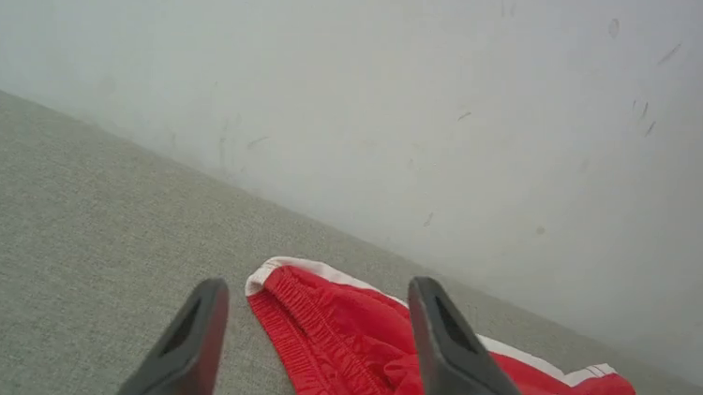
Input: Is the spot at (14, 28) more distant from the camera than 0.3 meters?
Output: Yes.
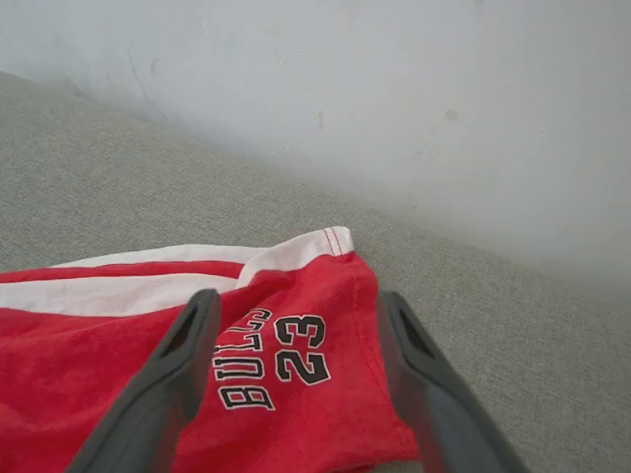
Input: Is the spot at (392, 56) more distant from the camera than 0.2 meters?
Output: Yes.
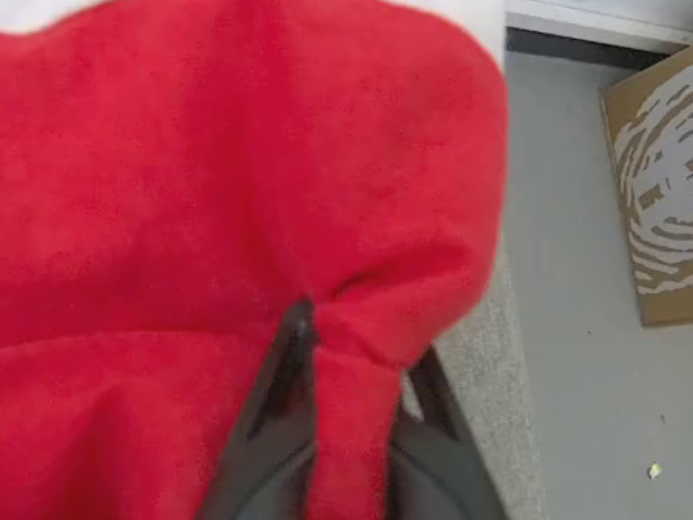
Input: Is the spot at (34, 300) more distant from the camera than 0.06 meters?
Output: Yes.
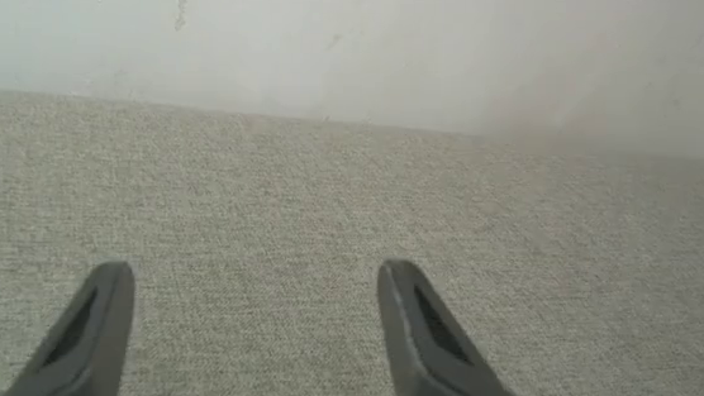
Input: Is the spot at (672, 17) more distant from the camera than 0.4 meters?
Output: Yes.
